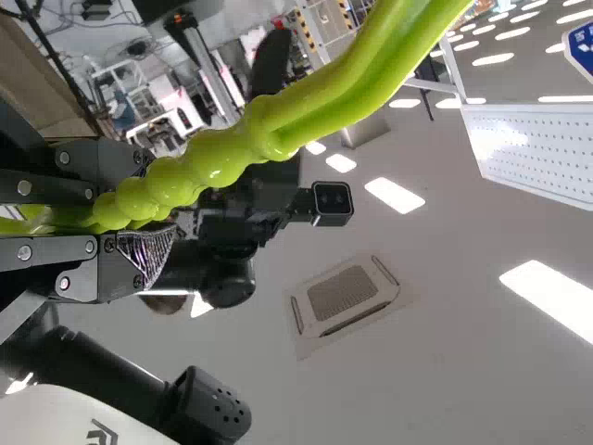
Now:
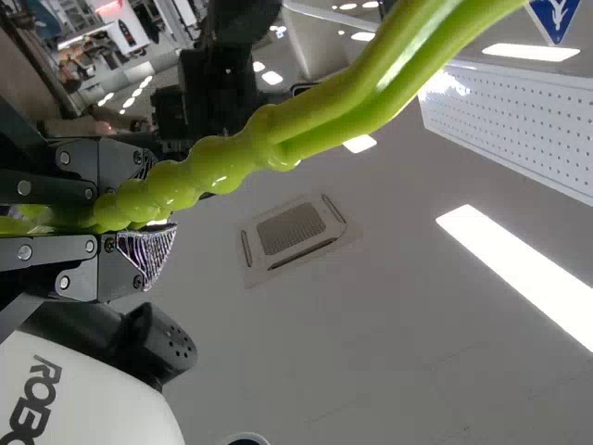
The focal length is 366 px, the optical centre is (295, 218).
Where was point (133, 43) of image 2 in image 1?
[189, 126]
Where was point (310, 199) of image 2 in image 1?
[360, 262]
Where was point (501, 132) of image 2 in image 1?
[566, 171]
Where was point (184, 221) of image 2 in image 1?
hidden
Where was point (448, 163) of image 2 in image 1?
[505, 218]
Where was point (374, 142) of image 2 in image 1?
[422, 201]
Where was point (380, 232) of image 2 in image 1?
[437, 293]
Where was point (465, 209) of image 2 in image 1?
[532, 265]
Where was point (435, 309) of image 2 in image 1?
[510, 379]
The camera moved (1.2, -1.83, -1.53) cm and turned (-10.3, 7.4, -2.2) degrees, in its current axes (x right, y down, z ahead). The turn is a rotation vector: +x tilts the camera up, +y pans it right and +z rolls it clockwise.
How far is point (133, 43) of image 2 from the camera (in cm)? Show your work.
Same point in image 1: (189, 126)
Lens distortion: small
Without the rotation = (189, 126) rotated by (10.3, -7.4, 2.2) degrees = (131, 40)
Disparity in y = 40 − 43 = -3 px, too small to triangulate
Depth by eye ≈ 550.6 cm
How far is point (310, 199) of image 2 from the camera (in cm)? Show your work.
Same point in image 1: (360, 262)
Lens distortion: small
Without the rotation = (360, 262) rotated by (10.3, -7.4, 2.2) degrees = (311, 197)
Disparity in y = 197 − 199 = -2 px, too small to triangulate
Depth by eye ≈ 324.7 cm
